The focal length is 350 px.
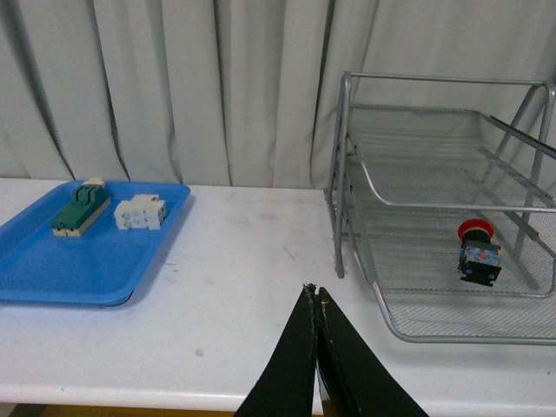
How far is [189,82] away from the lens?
61.7 cm

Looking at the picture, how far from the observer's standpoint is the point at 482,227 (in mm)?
411

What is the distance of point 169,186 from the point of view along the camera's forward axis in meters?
0.712

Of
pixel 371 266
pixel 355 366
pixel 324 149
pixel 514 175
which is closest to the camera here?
pixel 355 366

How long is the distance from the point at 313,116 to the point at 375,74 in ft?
0.446

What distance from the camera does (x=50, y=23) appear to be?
579 millimetres

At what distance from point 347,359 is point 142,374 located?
364mm

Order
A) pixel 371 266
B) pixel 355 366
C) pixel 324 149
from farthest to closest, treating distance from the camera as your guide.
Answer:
1. pixel 324 149
2. pixel 371 266
3. pixel 355 366

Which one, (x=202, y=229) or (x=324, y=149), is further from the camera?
(x=324, y=149)

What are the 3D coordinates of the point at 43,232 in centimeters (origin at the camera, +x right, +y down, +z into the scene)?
(-40.6, 3.2, 59.5)

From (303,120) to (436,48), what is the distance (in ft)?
0.829

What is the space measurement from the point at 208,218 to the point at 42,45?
415 mm

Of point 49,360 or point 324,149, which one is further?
point 324,149

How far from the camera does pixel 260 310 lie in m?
0.448

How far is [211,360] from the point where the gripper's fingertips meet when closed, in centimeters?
32.5

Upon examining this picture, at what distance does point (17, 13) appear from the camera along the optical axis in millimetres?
579

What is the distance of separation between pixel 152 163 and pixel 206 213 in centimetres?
17.2

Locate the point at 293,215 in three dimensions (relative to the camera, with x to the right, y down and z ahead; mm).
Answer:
(29, 3, 653)

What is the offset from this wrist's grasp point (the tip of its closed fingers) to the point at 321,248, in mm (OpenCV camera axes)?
(63, 35, 459)

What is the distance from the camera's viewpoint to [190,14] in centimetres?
55.7

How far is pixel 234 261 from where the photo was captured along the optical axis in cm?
53.3

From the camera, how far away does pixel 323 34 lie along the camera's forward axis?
0.574m

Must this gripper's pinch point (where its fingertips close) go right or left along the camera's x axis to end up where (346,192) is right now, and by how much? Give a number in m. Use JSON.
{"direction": "right", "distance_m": 0.108}

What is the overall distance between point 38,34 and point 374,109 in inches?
23.63

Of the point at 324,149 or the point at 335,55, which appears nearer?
the point at 335,55

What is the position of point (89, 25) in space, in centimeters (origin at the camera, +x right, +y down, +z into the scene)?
(-31.7, -31.8, 58.0)

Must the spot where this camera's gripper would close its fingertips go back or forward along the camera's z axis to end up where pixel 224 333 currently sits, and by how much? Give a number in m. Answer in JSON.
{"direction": "forward", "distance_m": 0.313}
